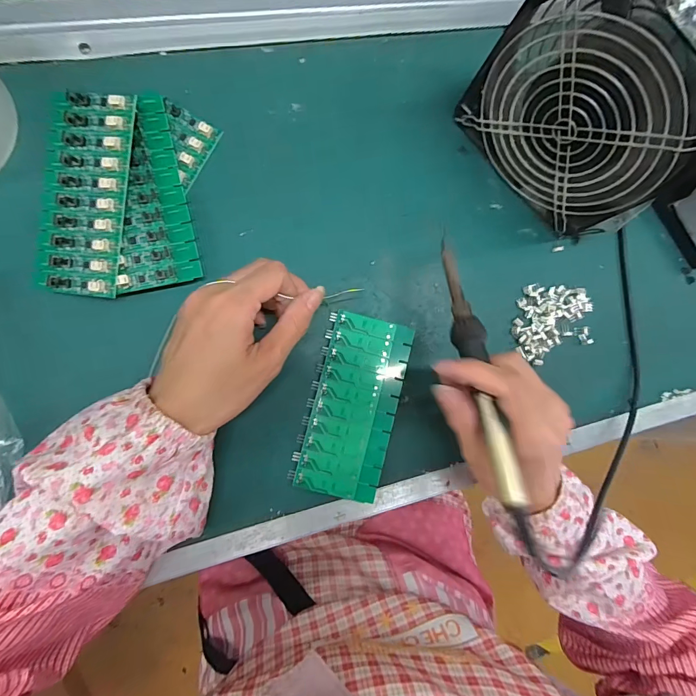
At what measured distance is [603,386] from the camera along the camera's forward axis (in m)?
0.340

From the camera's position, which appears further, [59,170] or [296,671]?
[59,170]

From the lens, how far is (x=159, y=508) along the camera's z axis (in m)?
0.207

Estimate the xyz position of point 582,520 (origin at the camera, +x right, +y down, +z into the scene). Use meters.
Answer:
(0.171, 0.126, 0.275)

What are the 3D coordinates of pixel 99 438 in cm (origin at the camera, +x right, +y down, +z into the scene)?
(-13.2, 4.8, 20.0)

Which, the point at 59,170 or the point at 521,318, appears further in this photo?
the point at 521,318

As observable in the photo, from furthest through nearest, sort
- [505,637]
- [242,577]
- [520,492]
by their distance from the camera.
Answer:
[505,637]
[242,577]
[520,492]

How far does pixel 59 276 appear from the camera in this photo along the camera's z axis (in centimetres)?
25.9

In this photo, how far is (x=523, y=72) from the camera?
0.253m

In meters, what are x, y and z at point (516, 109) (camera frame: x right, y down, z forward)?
(0.124, -0.175, 0.276)

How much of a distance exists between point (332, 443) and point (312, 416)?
0.085 feet

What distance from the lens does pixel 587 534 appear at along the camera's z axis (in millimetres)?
272

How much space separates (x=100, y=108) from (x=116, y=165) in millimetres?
45

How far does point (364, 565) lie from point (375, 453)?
0.178m

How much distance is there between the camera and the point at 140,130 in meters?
0.270

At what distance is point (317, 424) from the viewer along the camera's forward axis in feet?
0.948

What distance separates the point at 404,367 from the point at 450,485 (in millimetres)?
105

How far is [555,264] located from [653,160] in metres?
0.112

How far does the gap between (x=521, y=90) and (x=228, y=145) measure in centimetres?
21.9

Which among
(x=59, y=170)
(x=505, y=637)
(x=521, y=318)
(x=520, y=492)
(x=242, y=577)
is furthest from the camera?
(x=505, y=637)

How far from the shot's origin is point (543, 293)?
0.332 metres

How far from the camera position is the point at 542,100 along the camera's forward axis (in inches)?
10.15
